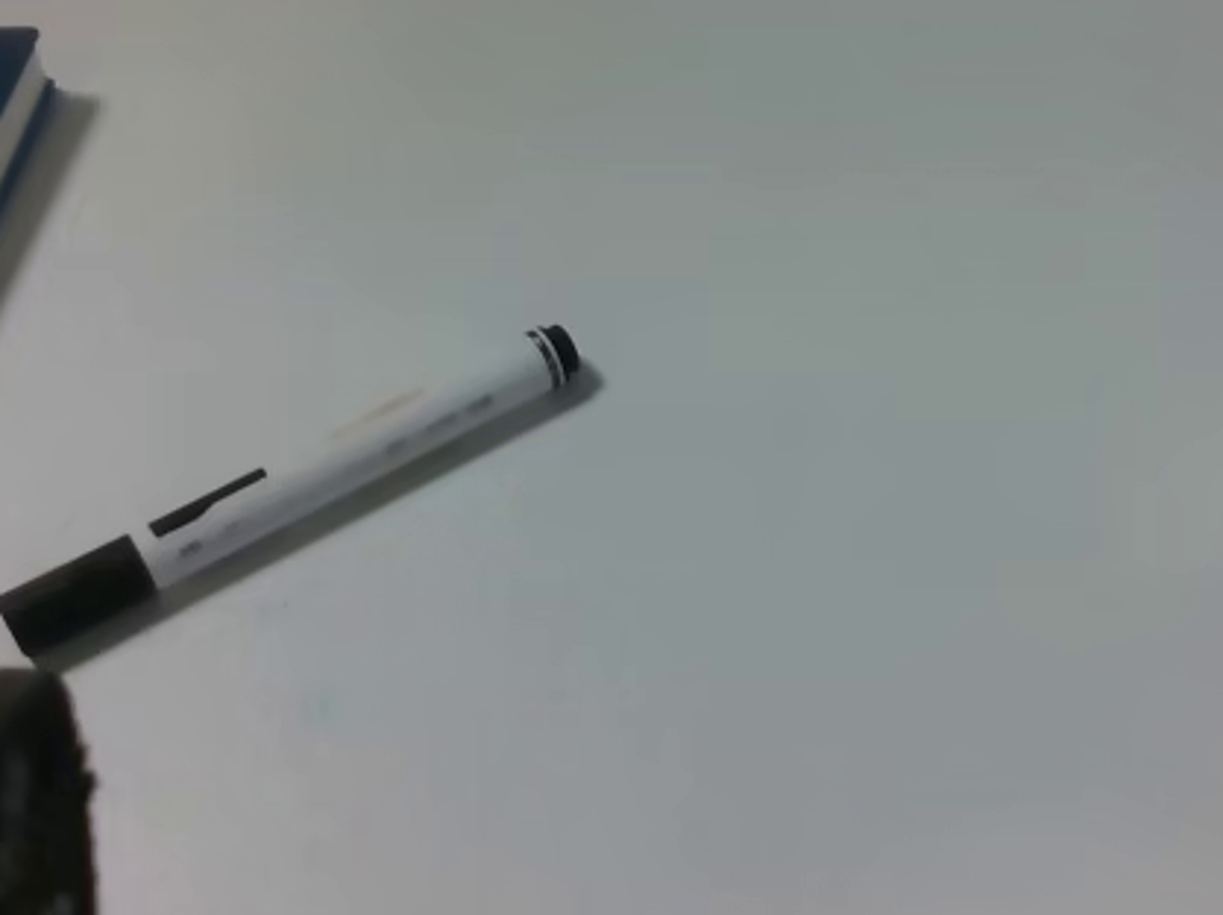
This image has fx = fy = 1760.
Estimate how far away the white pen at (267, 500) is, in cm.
39.8
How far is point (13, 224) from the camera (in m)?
0.48
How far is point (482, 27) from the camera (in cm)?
53.4
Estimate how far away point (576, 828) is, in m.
0.37
